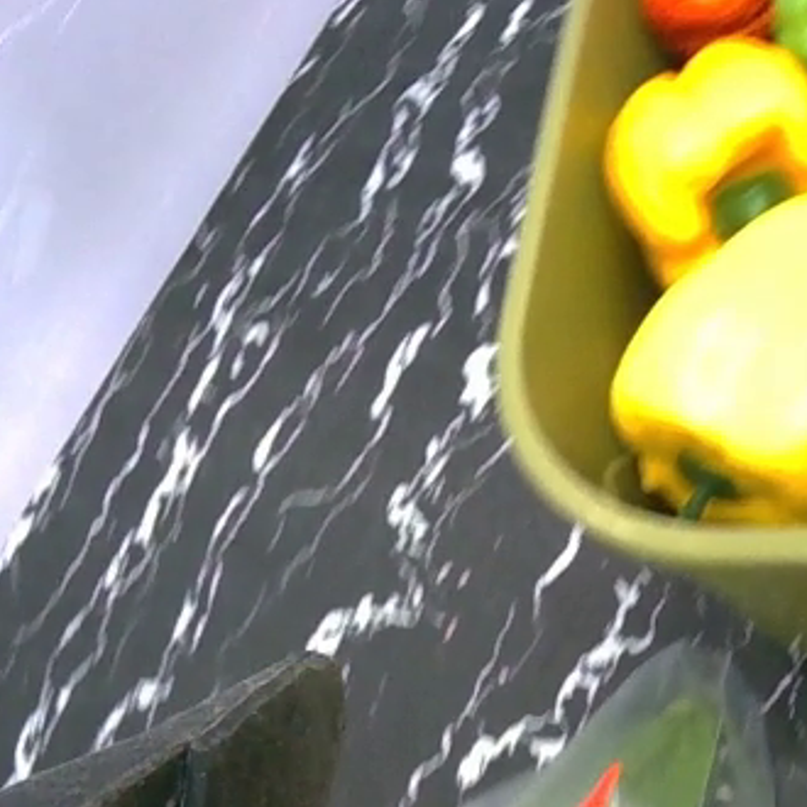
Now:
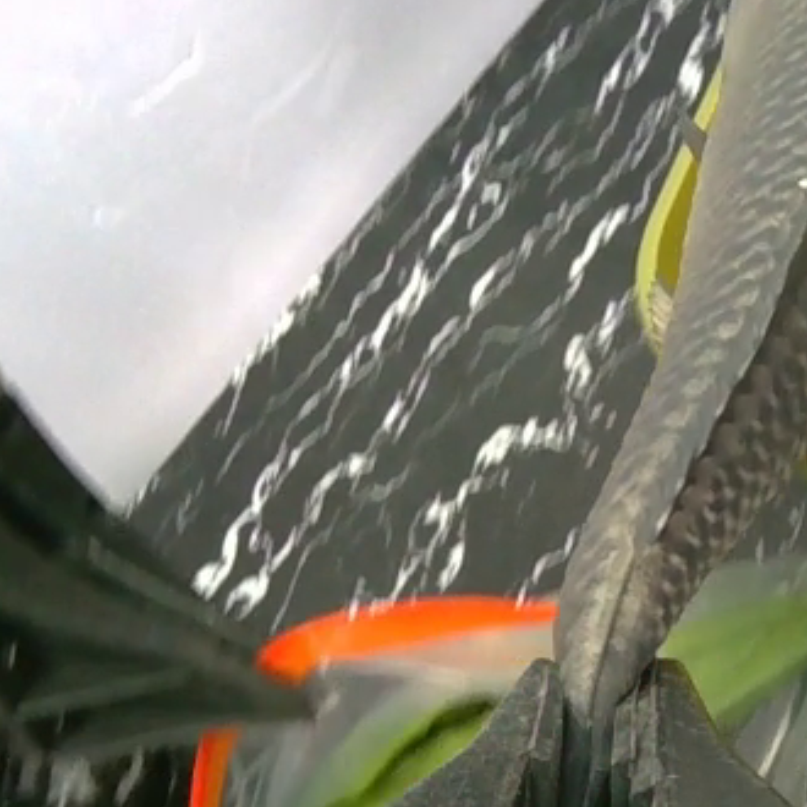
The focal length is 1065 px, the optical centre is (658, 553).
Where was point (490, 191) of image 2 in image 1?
[255, 333]
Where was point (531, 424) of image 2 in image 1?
[365, 602]
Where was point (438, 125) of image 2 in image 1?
[173, 268]
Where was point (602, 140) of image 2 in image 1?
[379, 253]
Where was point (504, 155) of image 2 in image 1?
[263, 288]
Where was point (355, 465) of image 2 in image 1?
[147, 694]
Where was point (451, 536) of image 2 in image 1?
hidden
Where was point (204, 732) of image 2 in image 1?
out of view
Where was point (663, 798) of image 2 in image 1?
on the gripper
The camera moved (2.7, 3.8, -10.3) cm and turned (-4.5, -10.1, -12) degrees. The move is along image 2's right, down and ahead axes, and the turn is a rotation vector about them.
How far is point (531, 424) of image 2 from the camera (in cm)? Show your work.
In image 1: (365, 602)
Lens distortion: small
Corrected for the turn = (365, 602) rotated by (4.5, 10.1, 12) degrees = (563, 478)
Disparity in y = 478 - 424 = 54 px
Pixels from centre = 478 - 553 = -75 px
Depth = (focal length * move down - pixels from centre * move ahead) / disparity = (1065 * 3.8 - (-75) * (-10.3)) / 54 = (4047 - 772.5) / 54 = 3274.5 / 54 = 60.6 cm
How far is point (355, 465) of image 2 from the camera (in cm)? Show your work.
In image 1: (147, 694)
Lens distortion: small
Corrected for the turn = (147, 694) rotated by (4.5, 10.1, 12) degrees = (354, 521)
Disparity in y = 521 - 465 = 56 px
Pixels from centre = 521 - 553 = -32 px
Depth = (focal length * move down - pixels from centre * move ahead) / disparity = (1065 * 3.8 - (-32) * (-10.3)) / 56 = (4047 - 329.6) / 56 = 3717.4 / 56 = 66.4 cm
